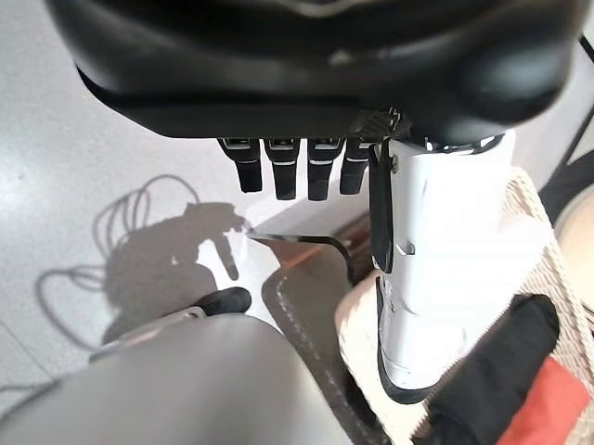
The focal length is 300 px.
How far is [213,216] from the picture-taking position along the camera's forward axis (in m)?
0.61

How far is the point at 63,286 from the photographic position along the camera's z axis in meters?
0.52

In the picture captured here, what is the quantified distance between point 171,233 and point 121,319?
6.82 inches

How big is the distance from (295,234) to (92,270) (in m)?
0.38

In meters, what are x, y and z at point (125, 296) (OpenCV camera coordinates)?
(-0.323, 0.143, 0.545)

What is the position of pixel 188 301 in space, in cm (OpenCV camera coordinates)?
(-22.2, 16.2, 57.9)

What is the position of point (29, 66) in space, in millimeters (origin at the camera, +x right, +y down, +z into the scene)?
(-495, -272, 537)

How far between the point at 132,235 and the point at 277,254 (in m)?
0.28

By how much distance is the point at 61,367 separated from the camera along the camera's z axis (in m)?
0.50

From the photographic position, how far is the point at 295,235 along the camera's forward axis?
665 millimetres

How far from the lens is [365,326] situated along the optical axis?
260mm

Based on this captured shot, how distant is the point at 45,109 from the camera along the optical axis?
1.772 feet

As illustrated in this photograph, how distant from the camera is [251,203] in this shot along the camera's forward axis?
0.64 metres

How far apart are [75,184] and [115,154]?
8.6 cm

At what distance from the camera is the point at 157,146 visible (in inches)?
23.37

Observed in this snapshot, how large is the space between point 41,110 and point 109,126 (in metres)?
0.11

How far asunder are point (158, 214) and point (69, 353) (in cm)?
27.4

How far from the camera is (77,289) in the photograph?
522 millimetres
